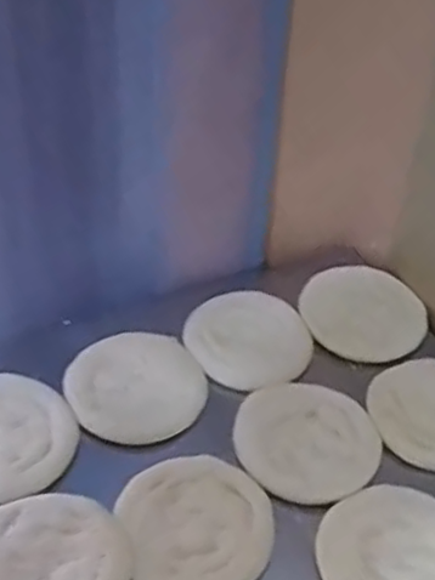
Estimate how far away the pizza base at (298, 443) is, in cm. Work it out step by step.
Opposite edges: (233, 443), (382, 443)
Real size ≈ 15.7 cm
Size in pixels = 382 - 233 = 149 px
Focal length ≈ 800 px
Distance = focal length · real size / size in pixels = 800 · 15.7 / 149 = 84.3 cm
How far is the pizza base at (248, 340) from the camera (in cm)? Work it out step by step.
Opposite edges: (182, 339), (313, 339)
Real size ≈ 15.4 cm
Size in pixels = 313 - 182 = 131 px
Distance = focal length · real size / size in pixels = 800 · 15.4 / 131 = 94.0 cm
